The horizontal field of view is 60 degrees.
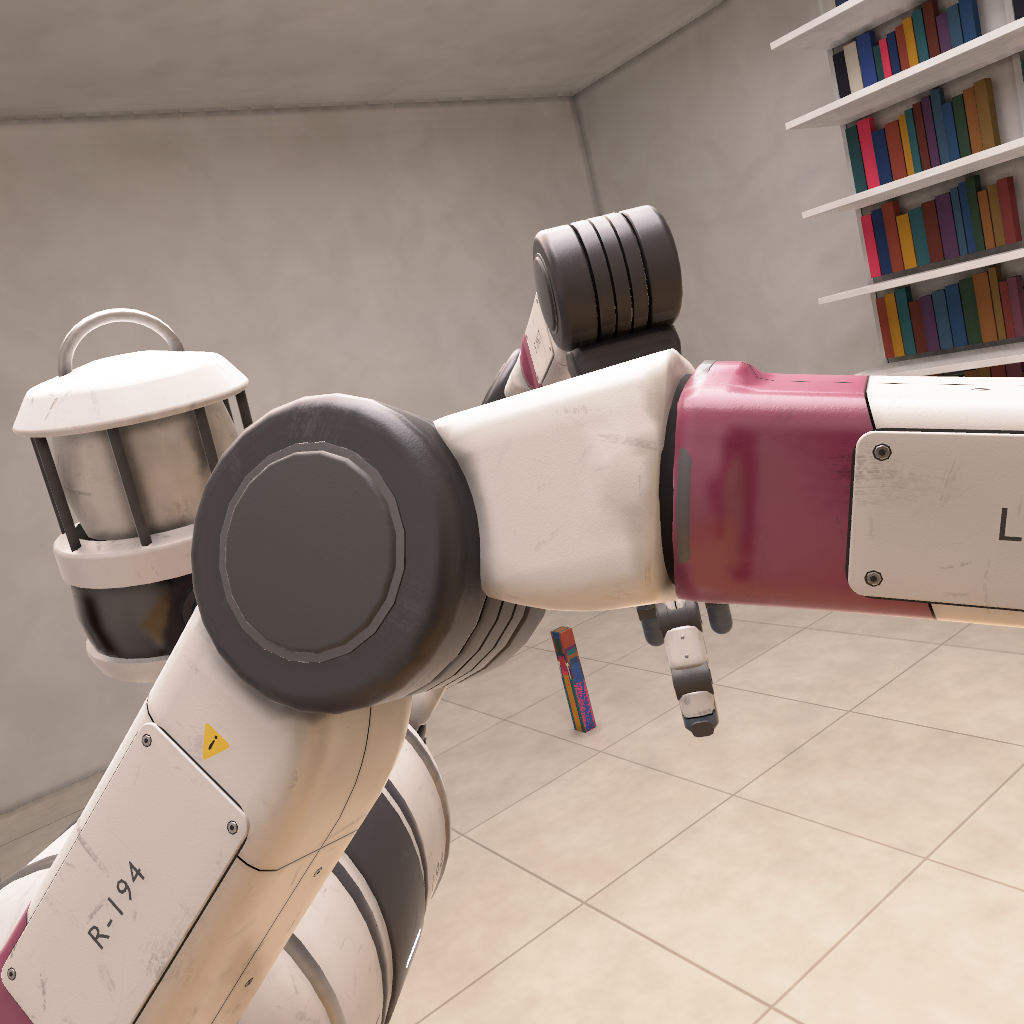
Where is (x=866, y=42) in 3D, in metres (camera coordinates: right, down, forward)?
(1.607, -2.128, 4.000)

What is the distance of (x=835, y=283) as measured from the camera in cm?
478.3

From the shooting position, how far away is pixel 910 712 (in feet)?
9.321

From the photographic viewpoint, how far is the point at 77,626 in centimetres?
415.4

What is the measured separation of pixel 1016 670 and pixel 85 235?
4.319m

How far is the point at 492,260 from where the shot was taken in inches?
217.06

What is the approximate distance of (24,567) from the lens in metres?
4.030

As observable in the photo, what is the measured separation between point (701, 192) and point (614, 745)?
3.585 meters

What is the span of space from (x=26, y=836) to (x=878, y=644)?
11.605 feet

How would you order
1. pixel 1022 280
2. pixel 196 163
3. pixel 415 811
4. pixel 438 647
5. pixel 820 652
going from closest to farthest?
pixel 438 647 → pixel 415 811 → pixel 820 652 → pixel 1022 280 → pixel 196 163

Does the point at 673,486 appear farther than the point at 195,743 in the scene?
No

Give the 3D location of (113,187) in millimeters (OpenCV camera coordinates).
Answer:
(-1923, -1566, 4258)

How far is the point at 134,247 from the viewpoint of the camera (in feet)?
14.143

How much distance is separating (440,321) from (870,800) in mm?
3741

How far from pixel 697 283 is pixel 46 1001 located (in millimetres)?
5623

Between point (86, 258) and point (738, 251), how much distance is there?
3.528 metres

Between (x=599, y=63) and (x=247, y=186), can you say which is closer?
(x=247, y=186)

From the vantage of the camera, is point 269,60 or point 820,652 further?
point 269,60

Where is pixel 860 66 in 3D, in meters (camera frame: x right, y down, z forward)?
(1.602, -2.048, 4.057)

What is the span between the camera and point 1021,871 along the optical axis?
2.006 metres

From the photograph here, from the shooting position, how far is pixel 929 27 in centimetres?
377.6

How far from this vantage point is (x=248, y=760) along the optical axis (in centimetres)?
27.5

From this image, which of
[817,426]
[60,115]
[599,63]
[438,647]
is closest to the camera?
[817,426]
